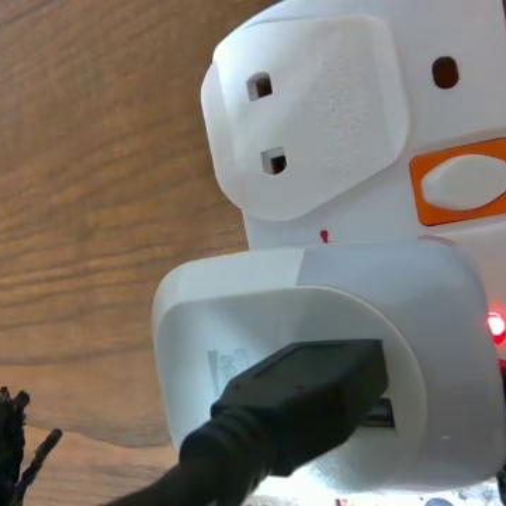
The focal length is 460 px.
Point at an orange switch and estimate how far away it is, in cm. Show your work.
Position in the image: (467, 183)
Endpoints: (460, 147), (474, 218)
Span in the image = √((474 - 460)² + (218 - 147)²) = 72 px
Physical span ≈ 1.5 cm
Distance = focal length · physical span / span in the image = 460 · 1.5 / 72 = 9.6 cm
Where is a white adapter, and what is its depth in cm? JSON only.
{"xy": [340, 305], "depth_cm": 7.5}
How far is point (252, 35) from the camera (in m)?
0.11
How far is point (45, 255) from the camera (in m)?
0.19
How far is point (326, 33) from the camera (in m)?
0.10
